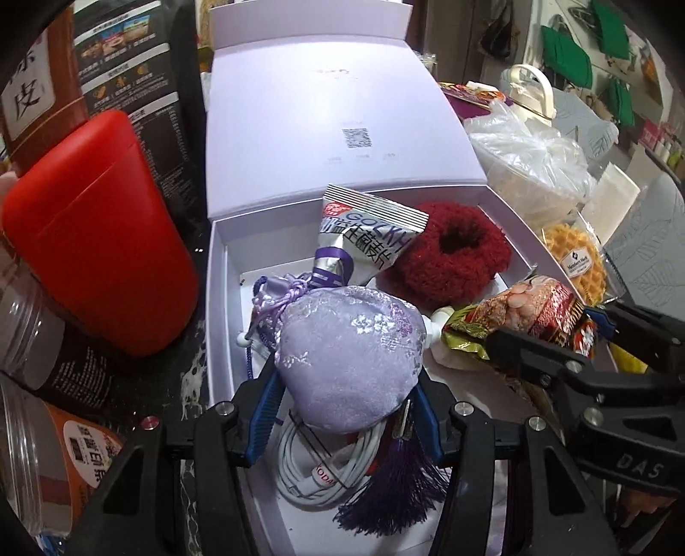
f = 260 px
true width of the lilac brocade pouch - 5.6 centimetres.
